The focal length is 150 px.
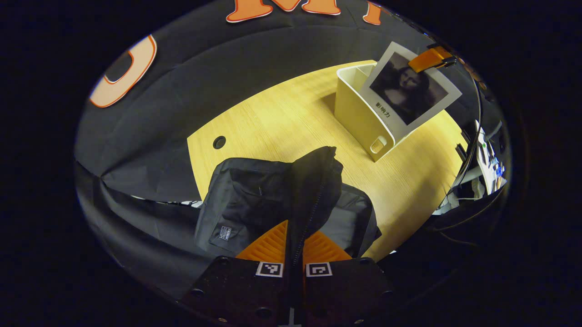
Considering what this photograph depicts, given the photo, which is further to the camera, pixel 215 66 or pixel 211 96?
pixel 211 96

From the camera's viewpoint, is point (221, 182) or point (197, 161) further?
point (197, 161)

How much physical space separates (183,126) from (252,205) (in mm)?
449

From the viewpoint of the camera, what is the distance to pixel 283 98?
20.05 inches

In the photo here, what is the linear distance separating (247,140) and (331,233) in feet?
1.35

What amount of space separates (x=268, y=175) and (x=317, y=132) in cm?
22.0

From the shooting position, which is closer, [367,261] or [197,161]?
[367,261]

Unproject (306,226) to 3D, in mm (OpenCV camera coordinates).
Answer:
(13, 57, 111)

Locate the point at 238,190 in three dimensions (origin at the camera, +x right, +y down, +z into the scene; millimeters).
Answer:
(-131, 67, 342)

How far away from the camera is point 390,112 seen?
0.903ft

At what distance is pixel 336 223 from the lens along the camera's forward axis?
321mm

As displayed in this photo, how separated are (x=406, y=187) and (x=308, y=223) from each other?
424 millimetres

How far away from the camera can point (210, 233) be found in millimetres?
292

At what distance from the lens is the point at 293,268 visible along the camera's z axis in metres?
0.07

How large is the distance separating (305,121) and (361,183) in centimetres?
28.5

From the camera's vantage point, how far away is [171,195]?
2.044ft

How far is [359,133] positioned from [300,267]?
0.41 metres

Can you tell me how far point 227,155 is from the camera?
1.529ft

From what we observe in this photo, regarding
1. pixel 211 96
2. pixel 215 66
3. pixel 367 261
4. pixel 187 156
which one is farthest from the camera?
pixel 187 156

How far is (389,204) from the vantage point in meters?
0.35

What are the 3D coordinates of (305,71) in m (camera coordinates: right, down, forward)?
(0.065, -0.475, 0.510)

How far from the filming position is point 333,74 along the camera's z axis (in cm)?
51.0

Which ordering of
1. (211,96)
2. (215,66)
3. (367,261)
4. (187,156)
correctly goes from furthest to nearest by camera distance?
(187,156), (211,96), (215,66), (367,261)
